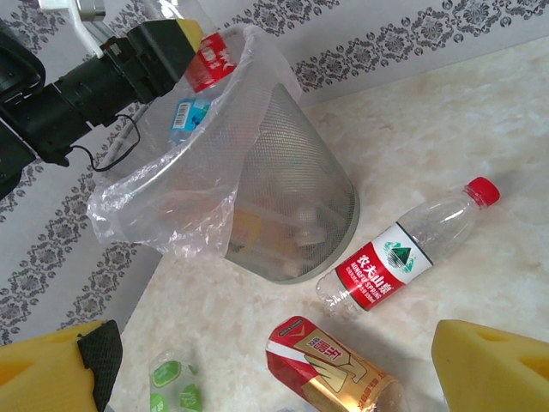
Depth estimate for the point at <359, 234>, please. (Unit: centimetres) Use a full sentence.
In camera coordinates, the point at <359, 234> has a depth of 48.0 cm.
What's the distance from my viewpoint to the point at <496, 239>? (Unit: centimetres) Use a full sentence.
The z-distance from the camera to the point at <496, 239> is 36.1 cm.
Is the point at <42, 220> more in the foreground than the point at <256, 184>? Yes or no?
No.
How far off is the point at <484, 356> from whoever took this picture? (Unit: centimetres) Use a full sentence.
The point at <484, 356> sits 7.2 cm from the camera.
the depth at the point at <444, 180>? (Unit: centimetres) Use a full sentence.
From where the picture was taken, the point at <444, 180> is about 43.8 cm away.
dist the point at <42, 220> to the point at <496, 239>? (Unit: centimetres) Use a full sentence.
The distance separating the point at <42, 220> and the point at <496, 239> is roughly 79.9 cm.
